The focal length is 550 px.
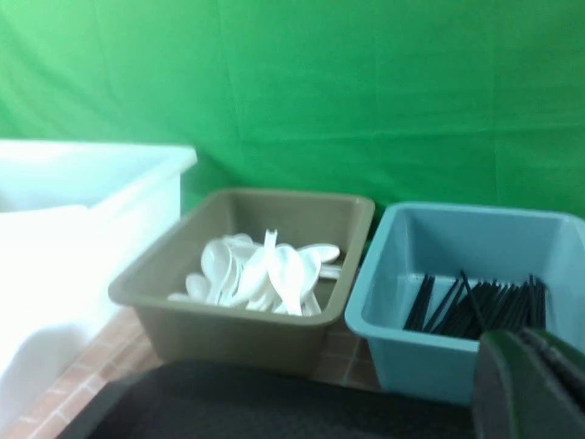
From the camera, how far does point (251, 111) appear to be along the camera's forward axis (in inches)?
28.29

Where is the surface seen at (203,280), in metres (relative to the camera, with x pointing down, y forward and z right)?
(0.072, 0.650, -0.104)

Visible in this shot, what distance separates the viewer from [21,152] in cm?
83.3

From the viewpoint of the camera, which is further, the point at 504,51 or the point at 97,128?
the point at 97,128

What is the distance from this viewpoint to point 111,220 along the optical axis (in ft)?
1.899

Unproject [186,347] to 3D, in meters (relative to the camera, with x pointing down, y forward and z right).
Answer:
(0.126, 0.545, -0.104)

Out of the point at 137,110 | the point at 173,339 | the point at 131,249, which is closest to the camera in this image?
the point at 173,339

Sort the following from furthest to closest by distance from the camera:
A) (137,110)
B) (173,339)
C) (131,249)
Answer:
(137,110)
(131,249)
(173,339)

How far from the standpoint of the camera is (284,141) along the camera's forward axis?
2.371 ft

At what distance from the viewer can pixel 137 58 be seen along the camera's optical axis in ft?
2.417

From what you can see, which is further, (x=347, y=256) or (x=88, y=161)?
(x=88, y=161)

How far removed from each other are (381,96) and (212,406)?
39.5cm

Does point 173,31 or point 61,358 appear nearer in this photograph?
point 61,358

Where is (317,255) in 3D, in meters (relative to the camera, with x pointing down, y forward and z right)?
(0.042, 0.648, 0.030)

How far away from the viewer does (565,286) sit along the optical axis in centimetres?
59.8

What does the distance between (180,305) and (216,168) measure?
30.9cm

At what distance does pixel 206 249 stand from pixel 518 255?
0.384 m

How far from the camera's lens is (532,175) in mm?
647

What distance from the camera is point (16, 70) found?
0.808m

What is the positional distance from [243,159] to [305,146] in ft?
0.301

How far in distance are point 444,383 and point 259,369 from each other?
17.6 centimetres

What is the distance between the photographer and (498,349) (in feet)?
0.322

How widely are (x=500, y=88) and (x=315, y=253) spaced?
27.9 cm
